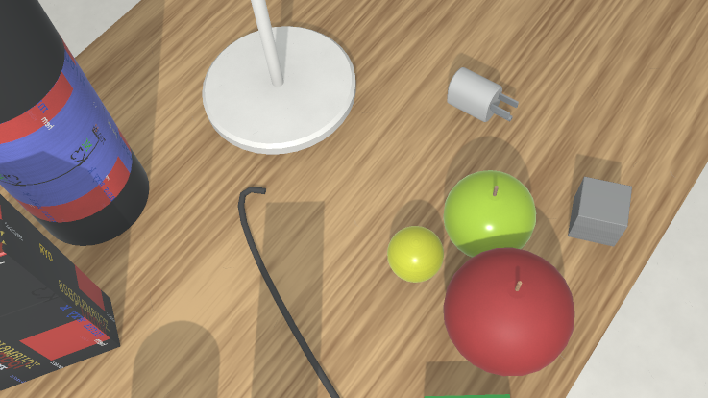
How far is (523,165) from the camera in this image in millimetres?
523

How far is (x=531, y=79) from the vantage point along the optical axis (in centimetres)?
56.4

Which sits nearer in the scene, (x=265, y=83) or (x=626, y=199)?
(x=626, y=199)

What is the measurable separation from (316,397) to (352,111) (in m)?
0.237

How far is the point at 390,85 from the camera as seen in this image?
0.569 meters

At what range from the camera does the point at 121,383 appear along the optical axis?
45.5 centimetres

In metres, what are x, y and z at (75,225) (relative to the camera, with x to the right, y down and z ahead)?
(-0.203, 0.019, 0.480)

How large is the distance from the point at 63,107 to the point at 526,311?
0.302m

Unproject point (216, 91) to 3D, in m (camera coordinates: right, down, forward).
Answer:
(-0.115, -0.090, 0.559)

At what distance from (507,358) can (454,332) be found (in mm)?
36

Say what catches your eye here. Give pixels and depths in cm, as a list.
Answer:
- charger (477, 95): 52.0 cm
- cube (599, 211): 46.3 cm
- box (1, 296): 36.0 cm
- ball (415, 254): 44.9 cm

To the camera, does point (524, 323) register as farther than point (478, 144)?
No

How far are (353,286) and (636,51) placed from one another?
1.044 feet

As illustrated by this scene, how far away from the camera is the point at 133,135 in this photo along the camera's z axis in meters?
0.559

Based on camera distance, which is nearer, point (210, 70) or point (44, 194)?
point (44, 194)

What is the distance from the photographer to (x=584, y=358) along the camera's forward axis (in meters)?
0.447

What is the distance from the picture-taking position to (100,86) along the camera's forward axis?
0.587 meters

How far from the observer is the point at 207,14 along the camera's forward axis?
622 mm
